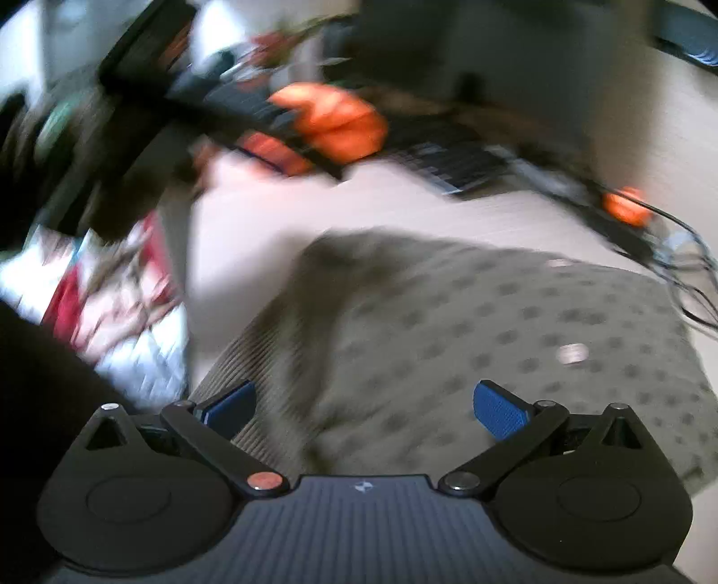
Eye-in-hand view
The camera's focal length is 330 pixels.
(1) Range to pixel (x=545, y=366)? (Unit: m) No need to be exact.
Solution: 0.19 m
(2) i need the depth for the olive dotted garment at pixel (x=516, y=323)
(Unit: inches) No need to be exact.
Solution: 8 in
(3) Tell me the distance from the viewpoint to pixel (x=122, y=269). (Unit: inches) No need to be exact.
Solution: 27 in
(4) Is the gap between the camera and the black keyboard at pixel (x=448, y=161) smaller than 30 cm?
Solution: no
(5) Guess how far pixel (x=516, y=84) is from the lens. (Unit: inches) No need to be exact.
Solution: 14 in
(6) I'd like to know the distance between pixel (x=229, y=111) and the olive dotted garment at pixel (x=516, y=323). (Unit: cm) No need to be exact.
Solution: 22 cm
